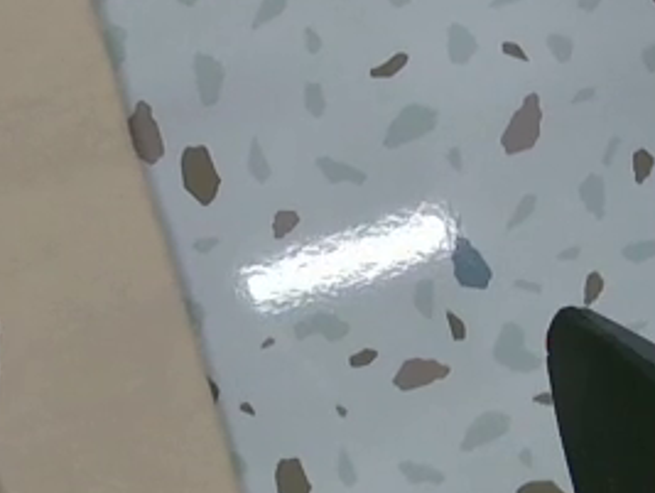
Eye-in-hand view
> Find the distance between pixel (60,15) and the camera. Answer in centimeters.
30.4 centimeters
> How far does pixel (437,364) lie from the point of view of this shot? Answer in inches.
14.1 inches
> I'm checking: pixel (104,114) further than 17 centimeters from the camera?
Yes
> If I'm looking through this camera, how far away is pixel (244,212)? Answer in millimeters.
332 millimeters
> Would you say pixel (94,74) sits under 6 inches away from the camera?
No
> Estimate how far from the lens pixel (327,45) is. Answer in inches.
12.8 inches
